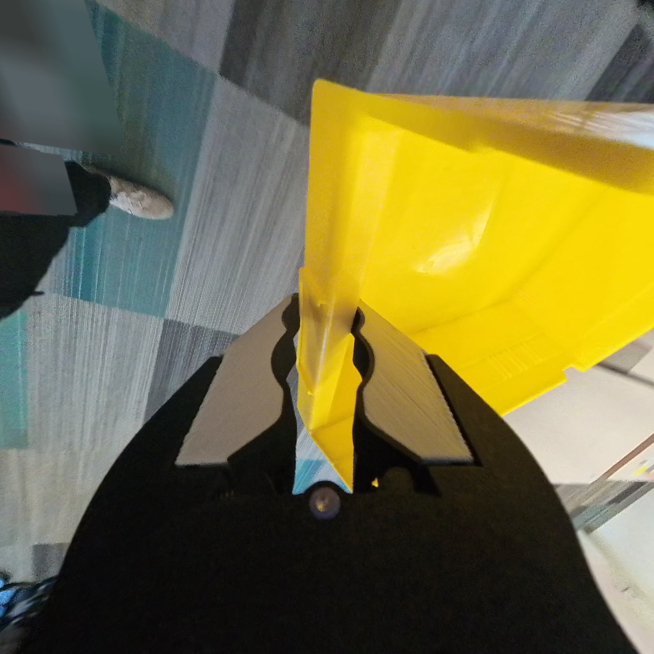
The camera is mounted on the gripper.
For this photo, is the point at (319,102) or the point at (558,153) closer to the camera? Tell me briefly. The point at (558,153) is in front.
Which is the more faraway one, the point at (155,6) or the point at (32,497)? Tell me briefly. The point at (32,497) is the farther one.
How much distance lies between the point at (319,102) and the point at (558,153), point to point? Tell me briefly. Close to 69 mm.
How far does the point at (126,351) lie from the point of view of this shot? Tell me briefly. Around 1250 mm.
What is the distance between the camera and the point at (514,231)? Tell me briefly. 219 mm from the camera.
